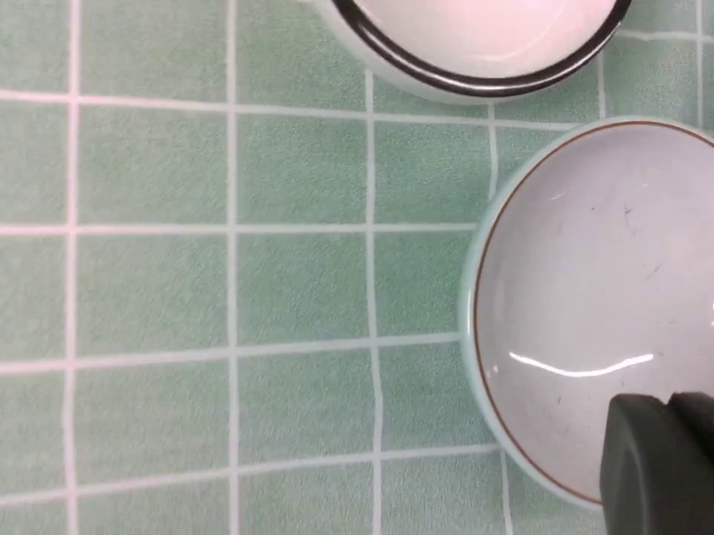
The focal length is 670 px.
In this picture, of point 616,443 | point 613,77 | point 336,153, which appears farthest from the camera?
point 613,77

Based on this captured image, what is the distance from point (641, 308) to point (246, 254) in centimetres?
15.1

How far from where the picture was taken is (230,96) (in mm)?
234

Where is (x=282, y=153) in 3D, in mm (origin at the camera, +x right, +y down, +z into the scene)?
(-26, -40, 238)

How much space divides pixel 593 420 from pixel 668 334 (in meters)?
0.05

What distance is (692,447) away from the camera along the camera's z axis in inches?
3.71

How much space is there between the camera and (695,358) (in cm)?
25.7

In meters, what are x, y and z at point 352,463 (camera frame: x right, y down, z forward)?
(-0.002, 0.070, 0.239)

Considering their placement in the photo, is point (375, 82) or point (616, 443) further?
point (375, 82)

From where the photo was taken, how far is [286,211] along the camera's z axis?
23.7 cm

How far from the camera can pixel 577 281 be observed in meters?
0.25

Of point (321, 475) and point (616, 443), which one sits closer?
point (616, 443)

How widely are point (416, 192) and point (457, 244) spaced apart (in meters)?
0.03

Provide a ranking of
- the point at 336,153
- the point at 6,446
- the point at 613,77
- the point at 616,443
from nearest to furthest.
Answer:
the point at 616,443
the point at 6,446
the point at 336,153
the point at 613,77

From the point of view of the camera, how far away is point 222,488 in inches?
8.94

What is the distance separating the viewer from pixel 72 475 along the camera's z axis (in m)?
0.22

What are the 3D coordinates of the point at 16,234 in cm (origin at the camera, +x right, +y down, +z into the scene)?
(-10.4, -1.0, 21.5)

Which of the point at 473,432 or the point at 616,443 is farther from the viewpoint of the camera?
the point at 473,432

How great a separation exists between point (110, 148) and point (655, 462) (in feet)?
0.62

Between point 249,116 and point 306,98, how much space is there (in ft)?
0.07

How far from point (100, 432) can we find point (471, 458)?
12.9 centimetres

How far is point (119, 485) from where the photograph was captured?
0.22 meters

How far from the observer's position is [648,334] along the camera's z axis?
255mm
